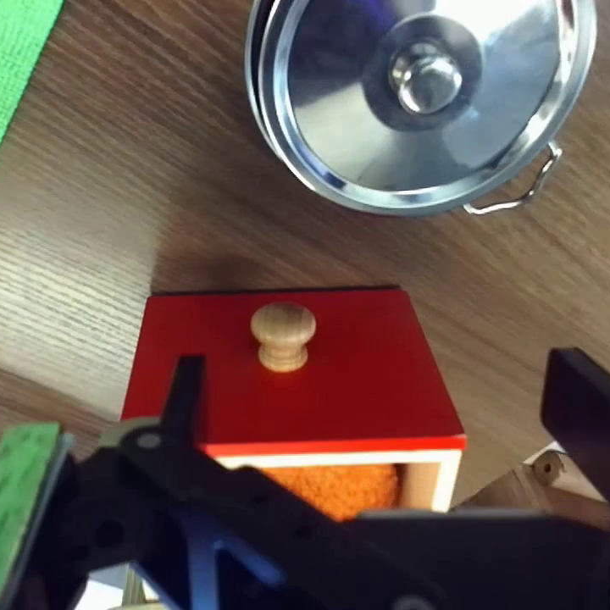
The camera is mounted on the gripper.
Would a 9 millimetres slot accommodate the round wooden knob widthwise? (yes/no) no
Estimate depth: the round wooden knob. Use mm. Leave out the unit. 225
